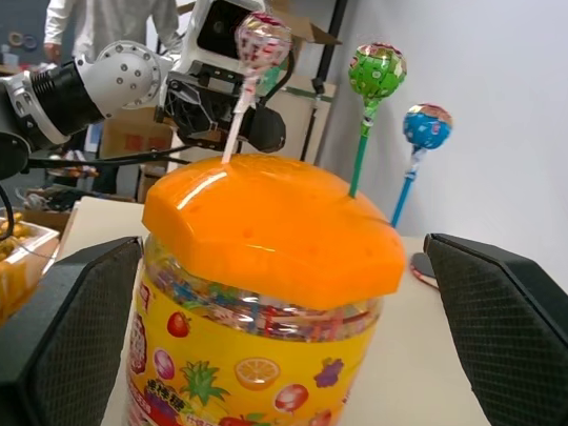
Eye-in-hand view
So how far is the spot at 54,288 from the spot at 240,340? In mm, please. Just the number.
126
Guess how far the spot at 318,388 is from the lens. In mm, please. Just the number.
205
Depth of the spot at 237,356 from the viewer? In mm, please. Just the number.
188
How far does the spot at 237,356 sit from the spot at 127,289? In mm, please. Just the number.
108
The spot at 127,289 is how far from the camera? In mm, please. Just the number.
93
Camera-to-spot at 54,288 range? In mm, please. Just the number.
68
